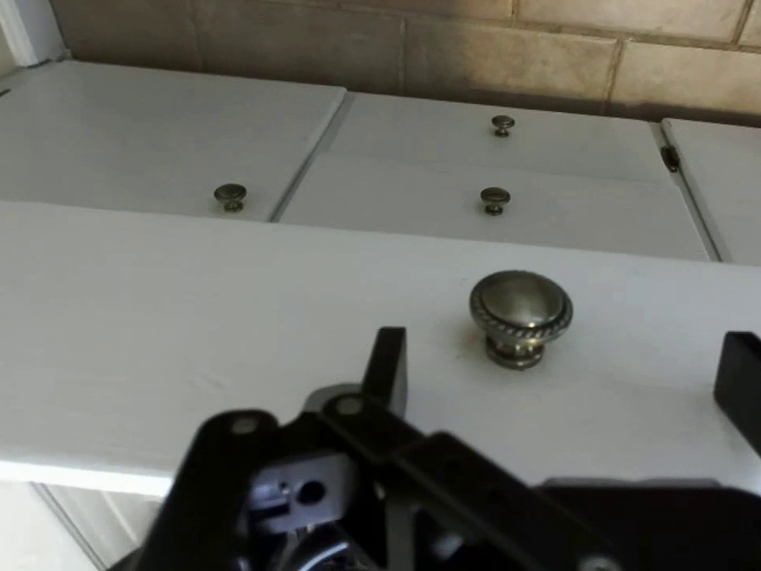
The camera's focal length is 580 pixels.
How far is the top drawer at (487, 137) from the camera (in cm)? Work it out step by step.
Physical span ~ 40.1 cm
Edge pixels: (342, 123), (660, 154)
Apparent span = sqrt((660 - 342)**2 + (154 - 123)**2) = 320 px
Depth = focal length * physical span / apparent span = 580 * 40.1 / 320 = 72.7 cm
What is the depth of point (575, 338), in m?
0.19
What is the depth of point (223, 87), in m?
0.80
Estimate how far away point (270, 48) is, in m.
0.85
